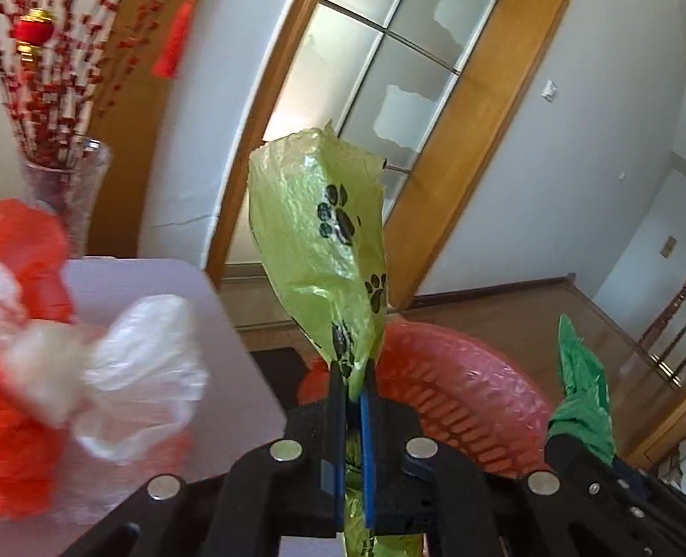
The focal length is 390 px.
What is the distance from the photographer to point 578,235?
2830 mm

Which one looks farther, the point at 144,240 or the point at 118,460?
the point at 144,240

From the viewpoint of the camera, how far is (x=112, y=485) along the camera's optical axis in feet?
0.507

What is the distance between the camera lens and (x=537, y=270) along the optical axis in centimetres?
270.9

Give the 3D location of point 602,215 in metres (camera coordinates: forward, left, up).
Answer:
(2.947, -2.324, 0.564)

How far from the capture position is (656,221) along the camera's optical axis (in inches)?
154.67

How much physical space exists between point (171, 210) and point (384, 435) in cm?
92.1

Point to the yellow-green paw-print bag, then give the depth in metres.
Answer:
(319, 236), 0.091 metres

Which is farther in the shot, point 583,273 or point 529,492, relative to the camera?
point 583,273

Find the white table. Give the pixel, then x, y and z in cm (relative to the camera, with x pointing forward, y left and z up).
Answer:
[201, 300], at (34.5, 13.0, -2.0)

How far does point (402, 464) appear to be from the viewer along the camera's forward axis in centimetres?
7.6

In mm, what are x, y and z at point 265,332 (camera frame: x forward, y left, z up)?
(1377, 275, -191)

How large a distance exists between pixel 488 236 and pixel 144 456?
195.3 centimetres

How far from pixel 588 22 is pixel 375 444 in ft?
6.617

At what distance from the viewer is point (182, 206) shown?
2.932 feet

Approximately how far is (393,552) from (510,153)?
1737 millimetres

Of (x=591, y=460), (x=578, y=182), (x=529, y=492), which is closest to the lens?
(x=529, y=492)

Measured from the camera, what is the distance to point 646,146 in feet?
8.911

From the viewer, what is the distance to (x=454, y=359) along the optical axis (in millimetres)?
446
